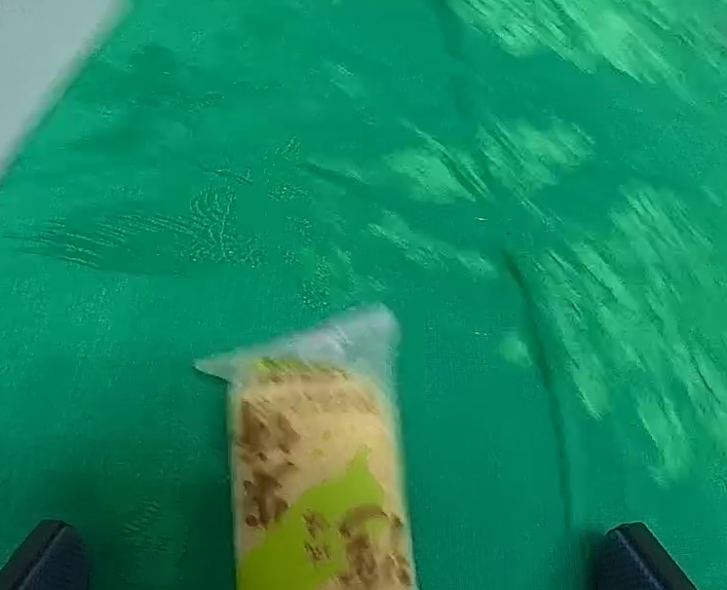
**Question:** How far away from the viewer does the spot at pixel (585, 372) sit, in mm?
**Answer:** It's 143 millimeters away.

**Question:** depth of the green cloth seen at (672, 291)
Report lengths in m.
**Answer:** The green cloth seen at (672, 291) sits about 0.161 meters away.

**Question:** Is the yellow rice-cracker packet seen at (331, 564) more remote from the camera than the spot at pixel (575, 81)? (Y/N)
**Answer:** N.

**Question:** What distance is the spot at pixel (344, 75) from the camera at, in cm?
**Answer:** 22.7 centimeters or so.

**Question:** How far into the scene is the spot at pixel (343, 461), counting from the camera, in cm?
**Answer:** 11.5 centimeters or so.

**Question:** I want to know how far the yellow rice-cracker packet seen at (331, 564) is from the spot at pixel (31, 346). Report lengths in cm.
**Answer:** roughly 10.0 centimeters

